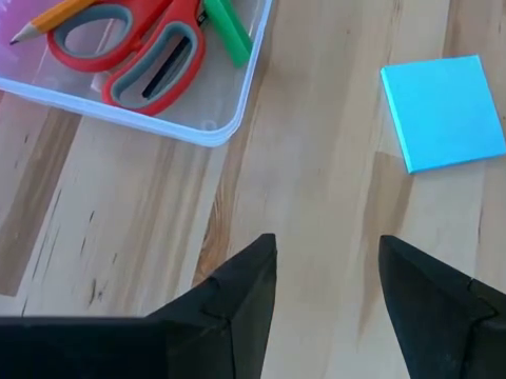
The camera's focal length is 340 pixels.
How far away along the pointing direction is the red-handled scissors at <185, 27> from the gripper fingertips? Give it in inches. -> 4.9 in
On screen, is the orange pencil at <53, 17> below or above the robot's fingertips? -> above
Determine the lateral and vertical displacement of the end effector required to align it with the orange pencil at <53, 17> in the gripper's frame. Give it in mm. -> left by 140 mm; up by 81 mm
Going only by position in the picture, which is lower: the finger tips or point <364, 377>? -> point <364, 377>
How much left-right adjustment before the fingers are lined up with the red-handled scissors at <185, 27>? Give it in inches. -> left by 3.1 in
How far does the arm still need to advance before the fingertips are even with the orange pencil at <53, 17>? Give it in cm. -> 9.9 cm
